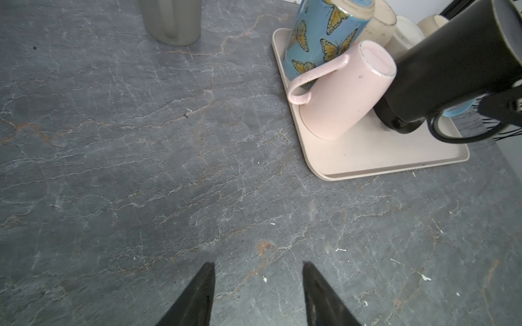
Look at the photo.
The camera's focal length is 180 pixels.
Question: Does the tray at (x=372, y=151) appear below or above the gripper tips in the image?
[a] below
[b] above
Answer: b

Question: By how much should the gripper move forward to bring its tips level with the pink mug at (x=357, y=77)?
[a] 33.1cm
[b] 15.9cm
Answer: b

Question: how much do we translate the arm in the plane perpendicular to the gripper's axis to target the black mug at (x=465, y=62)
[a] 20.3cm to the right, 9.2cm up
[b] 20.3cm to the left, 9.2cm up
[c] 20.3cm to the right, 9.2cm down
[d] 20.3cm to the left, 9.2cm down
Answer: a

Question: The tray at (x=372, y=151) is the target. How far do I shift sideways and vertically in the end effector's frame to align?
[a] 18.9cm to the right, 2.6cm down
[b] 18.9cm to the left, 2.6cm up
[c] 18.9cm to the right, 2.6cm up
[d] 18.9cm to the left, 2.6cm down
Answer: a

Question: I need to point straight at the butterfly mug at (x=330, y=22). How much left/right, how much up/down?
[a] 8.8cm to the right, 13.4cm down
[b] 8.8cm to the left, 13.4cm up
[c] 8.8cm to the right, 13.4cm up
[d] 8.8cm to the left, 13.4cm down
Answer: c

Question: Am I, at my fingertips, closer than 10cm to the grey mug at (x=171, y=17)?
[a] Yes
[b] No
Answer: b

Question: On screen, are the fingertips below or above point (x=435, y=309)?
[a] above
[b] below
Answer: a

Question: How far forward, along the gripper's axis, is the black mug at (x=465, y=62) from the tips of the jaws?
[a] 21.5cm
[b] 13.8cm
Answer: b

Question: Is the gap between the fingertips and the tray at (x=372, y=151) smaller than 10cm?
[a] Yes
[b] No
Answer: b

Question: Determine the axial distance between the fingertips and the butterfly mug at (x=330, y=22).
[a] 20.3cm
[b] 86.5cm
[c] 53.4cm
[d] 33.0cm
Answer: a

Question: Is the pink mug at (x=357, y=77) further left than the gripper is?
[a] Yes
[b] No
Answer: b

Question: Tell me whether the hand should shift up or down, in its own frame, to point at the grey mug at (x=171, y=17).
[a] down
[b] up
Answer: b

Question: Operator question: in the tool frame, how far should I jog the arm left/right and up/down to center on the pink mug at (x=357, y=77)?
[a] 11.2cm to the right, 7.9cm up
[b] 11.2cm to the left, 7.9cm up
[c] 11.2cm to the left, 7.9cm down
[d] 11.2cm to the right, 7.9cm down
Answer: a

